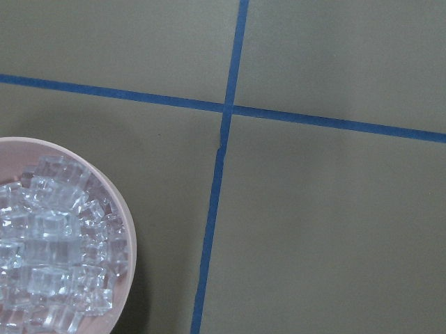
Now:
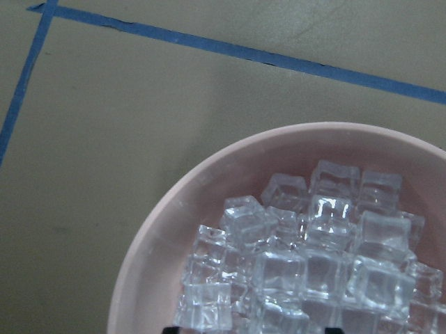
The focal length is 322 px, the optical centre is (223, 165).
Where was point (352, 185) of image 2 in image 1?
[58, 169]
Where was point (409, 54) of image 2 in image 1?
[134, 71]
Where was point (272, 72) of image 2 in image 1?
[43, 94]
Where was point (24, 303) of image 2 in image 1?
out of view
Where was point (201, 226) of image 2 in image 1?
out of view
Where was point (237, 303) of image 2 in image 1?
out of view
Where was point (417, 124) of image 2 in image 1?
[142, 120]
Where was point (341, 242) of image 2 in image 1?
[50, 204]
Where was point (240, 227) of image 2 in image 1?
out of view
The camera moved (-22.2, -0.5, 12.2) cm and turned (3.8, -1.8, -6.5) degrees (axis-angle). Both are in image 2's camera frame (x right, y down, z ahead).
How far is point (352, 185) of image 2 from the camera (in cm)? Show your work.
Same point in image 1: (58, 169)
Lens distortion: small
With the camera's turn undone = (58, 169) rotated by (-3.8, 1.8, 6.5) degrees = (70, 172)
Shift in x = 70 - 352 = -282 px
Pixels from centre = 70 - 223 = -153 px
Depth = (focal length · move right - pixels from centre · move ahead) / shift = (322 · (-22.2) - (-153) · 12.2) / (-282) = (-7148.4 - (-1866.6)) / (-282) = -5281.8 / (-282) = 18.7 cm
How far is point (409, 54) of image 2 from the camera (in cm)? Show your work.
Same point in image 1: (134, 71)
Lens distortion: small
With the camera's turn undone = (134, 71) rotated by (-3.8, 1.8, 6.5) degrees = (156, 86)
Shift in x = 156 - 409 = -253 px
Pixels from centre = 156 - 223 = -67 px
Depth = (focal length · move right - pixels from centre · move ahead) / shift = (322 · (-22.2) - (-67) · 12.2) / (-253) = (-7148.4 - (-817.4)) / (-253) = -6331 / (-253) = 25.0 cm
